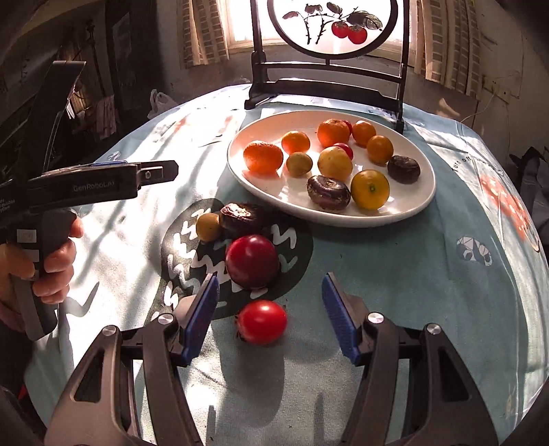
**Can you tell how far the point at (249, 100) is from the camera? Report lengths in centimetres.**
44.0 centimetres

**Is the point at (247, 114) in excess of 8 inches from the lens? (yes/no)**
yes

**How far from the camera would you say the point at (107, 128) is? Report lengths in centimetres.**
132.4 centimetres

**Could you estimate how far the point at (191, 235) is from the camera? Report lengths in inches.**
7.8 inches

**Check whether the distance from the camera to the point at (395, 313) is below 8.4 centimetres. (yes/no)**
no

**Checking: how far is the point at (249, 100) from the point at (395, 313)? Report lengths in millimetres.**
499 millimetres

